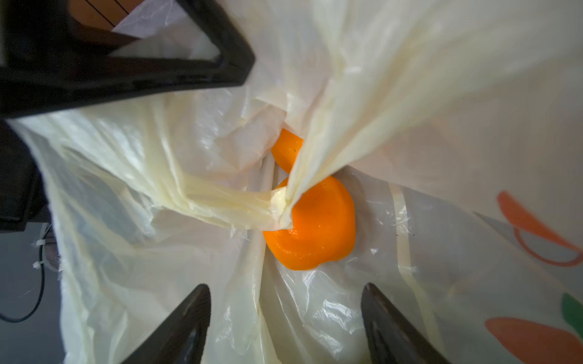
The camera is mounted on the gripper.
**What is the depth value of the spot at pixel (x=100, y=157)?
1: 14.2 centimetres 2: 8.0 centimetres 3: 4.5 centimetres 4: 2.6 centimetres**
2

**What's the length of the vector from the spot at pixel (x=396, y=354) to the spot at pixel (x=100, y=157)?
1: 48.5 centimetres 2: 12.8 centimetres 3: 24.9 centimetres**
2

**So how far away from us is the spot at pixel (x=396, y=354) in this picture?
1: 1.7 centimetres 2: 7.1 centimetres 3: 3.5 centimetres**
2

